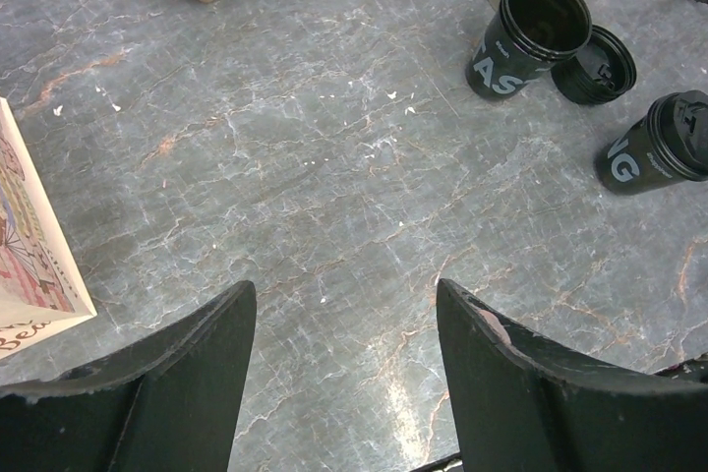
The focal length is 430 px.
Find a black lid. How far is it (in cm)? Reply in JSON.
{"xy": [697, 125], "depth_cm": 39.4}
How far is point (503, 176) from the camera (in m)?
0.455
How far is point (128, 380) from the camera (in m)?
0.069
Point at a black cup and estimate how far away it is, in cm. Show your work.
Location: (678, 147)
Edge pixels: (656, 100), (673, 183)
Span in the image = √((673 − 656)² + (183 − 100)²) = 85 px
Actual span ≈ 8.1 cm
Depth = focal length × actual span ÷ span in the image = 430 × 8.1 ÷ 85 = 41.0 cm
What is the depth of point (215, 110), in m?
0.405
